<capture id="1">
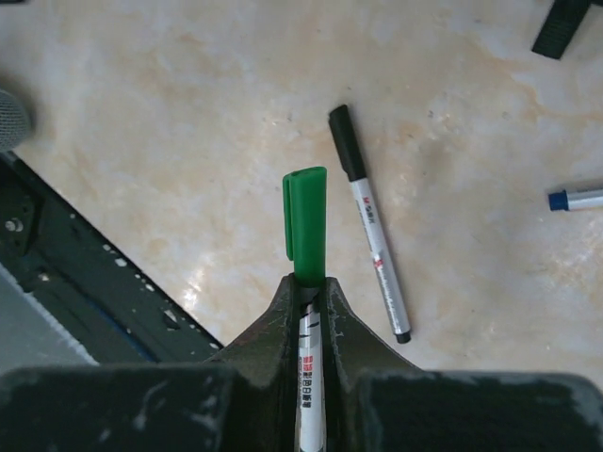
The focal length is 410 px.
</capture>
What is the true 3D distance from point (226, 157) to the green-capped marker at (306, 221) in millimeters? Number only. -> 162
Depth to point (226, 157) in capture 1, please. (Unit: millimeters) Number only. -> 275
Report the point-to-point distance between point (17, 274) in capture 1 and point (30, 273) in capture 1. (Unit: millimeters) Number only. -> 23
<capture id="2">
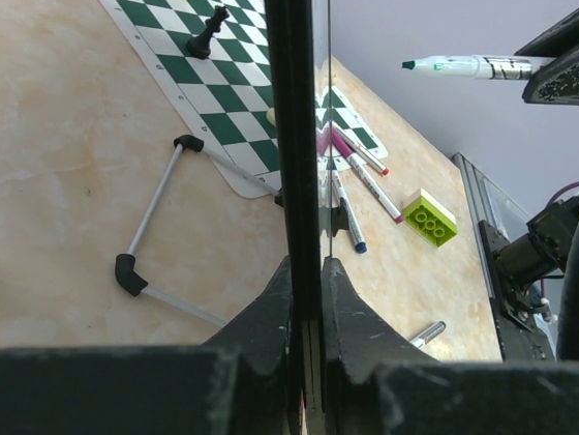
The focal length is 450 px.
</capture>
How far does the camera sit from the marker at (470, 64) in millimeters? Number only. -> 189
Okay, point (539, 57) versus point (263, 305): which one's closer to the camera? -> point (263, 305)
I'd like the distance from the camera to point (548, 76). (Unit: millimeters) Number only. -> 191
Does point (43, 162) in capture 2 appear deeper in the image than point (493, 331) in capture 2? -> no
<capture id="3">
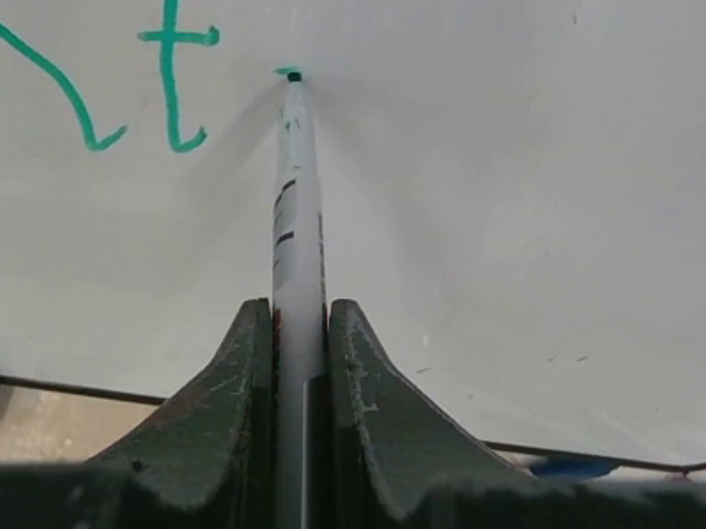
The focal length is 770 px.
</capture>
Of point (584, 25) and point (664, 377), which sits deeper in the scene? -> point (664, 377)
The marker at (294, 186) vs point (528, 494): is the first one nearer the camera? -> no
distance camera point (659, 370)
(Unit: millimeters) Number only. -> 287
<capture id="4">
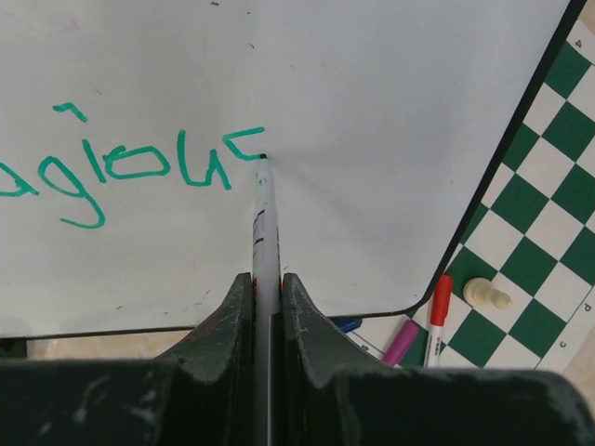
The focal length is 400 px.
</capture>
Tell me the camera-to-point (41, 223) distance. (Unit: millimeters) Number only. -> 202
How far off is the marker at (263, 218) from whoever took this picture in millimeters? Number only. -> 155
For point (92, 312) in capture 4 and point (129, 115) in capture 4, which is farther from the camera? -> point (92, 312) in capture 4
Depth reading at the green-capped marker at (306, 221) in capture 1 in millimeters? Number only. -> 128
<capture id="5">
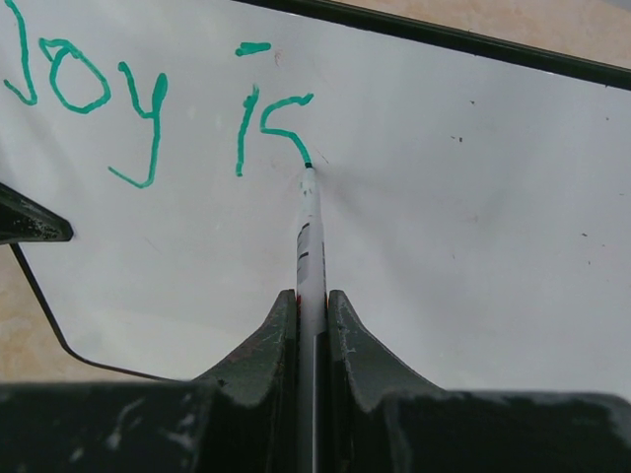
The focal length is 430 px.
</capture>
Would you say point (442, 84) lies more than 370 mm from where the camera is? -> no
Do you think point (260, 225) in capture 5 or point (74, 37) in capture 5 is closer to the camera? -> point (74, 37) in capture 5
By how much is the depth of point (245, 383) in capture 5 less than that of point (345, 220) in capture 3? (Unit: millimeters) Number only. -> 153
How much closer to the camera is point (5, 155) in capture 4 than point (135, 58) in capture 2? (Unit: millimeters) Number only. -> 221
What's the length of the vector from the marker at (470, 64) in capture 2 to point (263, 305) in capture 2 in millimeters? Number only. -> 149
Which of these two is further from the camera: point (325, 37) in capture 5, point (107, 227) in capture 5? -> point (107, 227) in capture 5
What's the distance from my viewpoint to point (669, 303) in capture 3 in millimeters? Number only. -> 253
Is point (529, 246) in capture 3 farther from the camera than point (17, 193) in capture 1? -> no
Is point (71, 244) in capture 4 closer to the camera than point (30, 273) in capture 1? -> yes
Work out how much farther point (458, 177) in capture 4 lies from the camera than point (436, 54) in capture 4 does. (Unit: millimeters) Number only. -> 49
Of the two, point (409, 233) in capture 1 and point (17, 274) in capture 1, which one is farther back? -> point (17, 274) in capture 1
